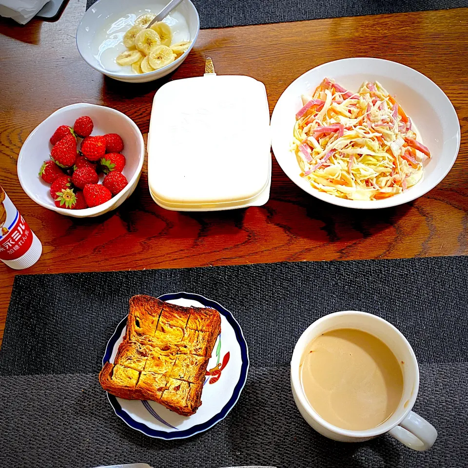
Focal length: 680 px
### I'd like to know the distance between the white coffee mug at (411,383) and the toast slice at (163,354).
226 millimeters

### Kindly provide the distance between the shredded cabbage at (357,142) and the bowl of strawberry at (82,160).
303 millimeters

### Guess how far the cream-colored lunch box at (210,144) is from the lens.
708 millimeters

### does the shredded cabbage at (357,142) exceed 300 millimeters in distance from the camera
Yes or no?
yes

